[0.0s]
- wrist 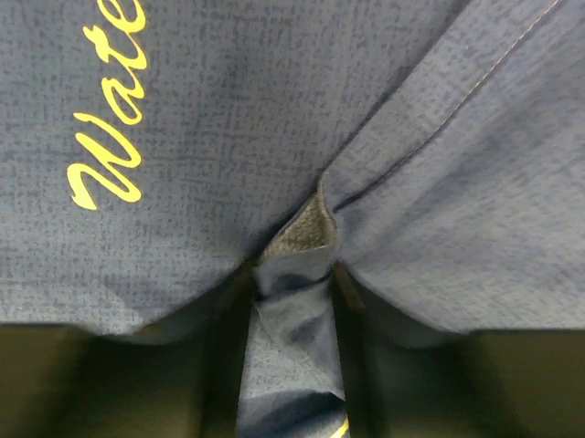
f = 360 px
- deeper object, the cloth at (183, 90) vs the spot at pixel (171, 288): The spot at pixel (171, 288).
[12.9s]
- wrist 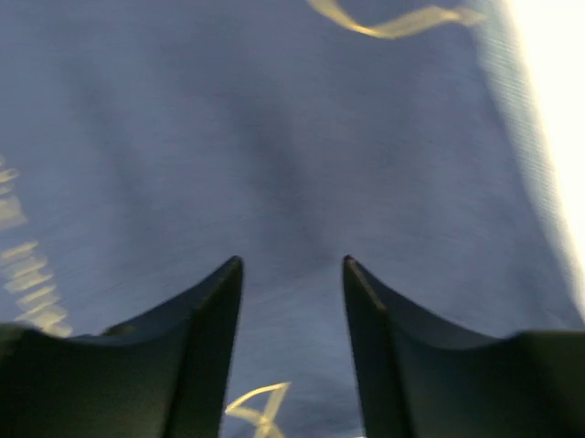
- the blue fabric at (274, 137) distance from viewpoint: 232 millimeters.
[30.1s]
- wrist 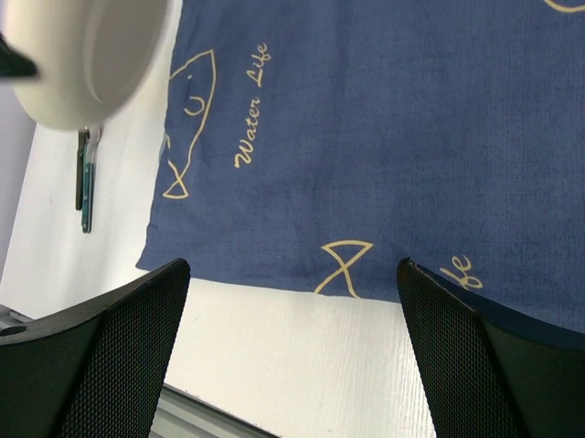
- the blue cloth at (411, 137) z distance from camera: 321 millimeters.
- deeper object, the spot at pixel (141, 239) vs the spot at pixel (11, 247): The spot at pixel (11, 247).
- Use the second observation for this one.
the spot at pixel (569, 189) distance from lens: 217 millimeters.
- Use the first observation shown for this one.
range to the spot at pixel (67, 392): 33 millimeters.
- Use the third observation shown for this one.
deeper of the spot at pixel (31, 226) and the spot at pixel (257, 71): The spot at pixel (31, 226).
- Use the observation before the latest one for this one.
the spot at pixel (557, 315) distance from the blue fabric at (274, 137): 213 millimeters.
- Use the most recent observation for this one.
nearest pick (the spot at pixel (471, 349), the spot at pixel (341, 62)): The spot at pixel (471, 349).
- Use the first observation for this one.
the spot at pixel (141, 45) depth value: 122 millimeters.
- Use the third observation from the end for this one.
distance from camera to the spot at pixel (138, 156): 135 millimeters.
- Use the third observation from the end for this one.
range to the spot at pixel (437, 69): 125 millimeters.
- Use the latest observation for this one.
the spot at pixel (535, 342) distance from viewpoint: 65 millimeters.
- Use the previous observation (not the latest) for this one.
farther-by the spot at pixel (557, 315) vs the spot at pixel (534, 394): 189 millimeters.
